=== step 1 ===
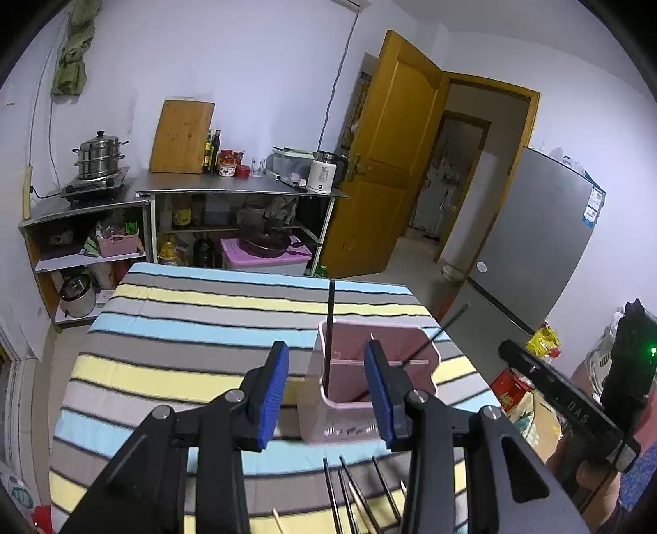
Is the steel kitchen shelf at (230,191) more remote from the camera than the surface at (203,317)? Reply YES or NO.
YES
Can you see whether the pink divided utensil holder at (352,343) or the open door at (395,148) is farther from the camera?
Looks like the open door.
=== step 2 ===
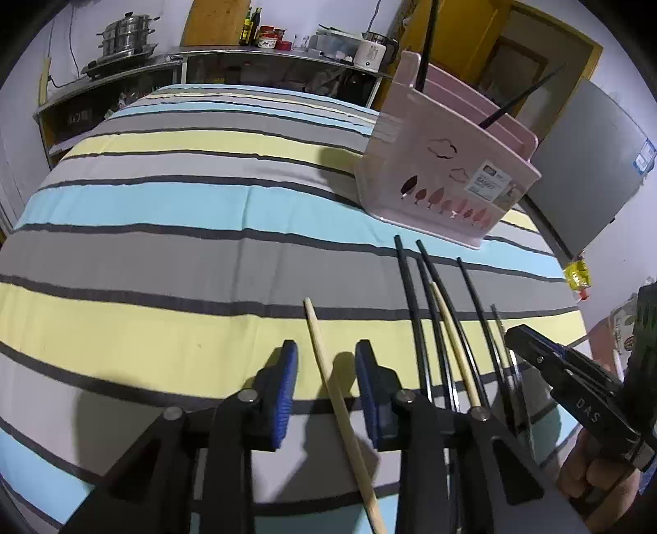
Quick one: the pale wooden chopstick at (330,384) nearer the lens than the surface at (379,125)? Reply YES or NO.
YES
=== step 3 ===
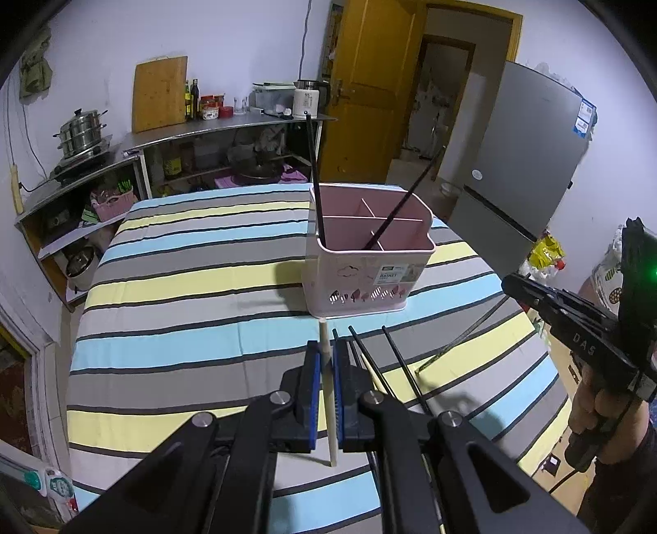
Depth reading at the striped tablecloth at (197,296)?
It's roughly 1.0 feet from the lens.
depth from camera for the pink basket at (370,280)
It's about 1.0 feet away.
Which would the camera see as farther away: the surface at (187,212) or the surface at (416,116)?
Looks like the surface at (416,116).
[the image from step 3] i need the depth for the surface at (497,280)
About 1.4 feet from the camera.
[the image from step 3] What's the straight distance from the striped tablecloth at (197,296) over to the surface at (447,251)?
My estimate is 1.5 feet.
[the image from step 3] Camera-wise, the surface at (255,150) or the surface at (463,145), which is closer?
That's the surface at (255,150).
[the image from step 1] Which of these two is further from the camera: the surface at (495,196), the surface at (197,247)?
The surface at (495,196), by depth.
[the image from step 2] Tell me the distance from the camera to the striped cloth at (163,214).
I'd say 0.5 feet.
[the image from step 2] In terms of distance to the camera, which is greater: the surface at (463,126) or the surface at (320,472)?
The surface at (463,126), by depth.
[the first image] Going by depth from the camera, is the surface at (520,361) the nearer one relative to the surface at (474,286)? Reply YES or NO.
YES
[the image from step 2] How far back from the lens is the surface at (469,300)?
Close to 0.6 feet.
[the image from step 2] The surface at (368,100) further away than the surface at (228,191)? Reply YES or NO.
YES
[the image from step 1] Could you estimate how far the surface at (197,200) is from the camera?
Looks like 4.3 feet.
